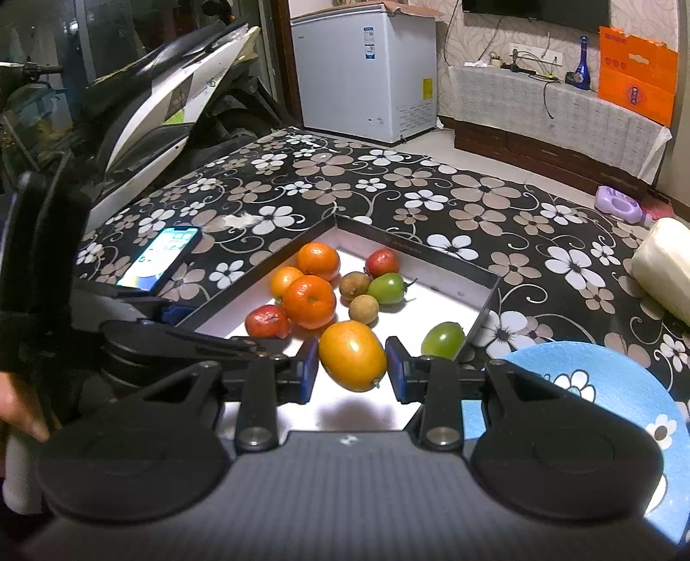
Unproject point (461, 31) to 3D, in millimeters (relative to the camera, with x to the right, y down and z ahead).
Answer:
(727, -1530, 1586)

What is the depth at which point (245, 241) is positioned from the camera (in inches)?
14.69

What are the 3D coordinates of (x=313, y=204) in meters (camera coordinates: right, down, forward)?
(-0.048, -0.083, 0.425)

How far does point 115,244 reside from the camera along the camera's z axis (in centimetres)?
40.9

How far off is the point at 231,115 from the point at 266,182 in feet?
3.192

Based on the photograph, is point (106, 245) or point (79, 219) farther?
point (106, 245)

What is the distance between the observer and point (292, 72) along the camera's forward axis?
6.387ft

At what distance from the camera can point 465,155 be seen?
1.674 m

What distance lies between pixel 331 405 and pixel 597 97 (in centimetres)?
171.3

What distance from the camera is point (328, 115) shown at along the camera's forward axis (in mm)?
1991

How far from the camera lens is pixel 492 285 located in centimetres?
24.2

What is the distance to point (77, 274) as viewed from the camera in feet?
1.182

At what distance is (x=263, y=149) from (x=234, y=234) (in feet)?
1.059

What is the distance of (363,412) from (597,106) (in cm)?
162.2

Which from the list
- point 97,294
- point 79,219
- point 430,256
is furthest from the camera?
point 430,256

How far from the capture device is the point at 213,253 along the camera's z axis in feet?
1.183

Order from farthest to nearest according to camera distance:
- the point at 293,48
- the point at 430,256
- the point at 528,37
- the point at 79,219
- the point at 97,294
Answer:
1. the point at 293,48
2. the point at 528,37
3. the point at 430,256
4. the point at 97,294
5. the point at 79,219

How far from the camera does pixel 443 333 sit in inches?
8.37

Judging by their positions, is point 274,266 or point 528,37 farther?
point 528,37

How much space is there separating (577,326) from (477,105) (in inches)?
64.58

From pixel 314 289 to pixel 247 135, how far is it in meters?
1.243

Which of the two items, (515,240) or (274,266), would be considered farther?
(515,240)

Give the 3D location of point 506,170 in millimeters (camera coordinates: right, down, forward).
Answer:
(829, -504, 1504)
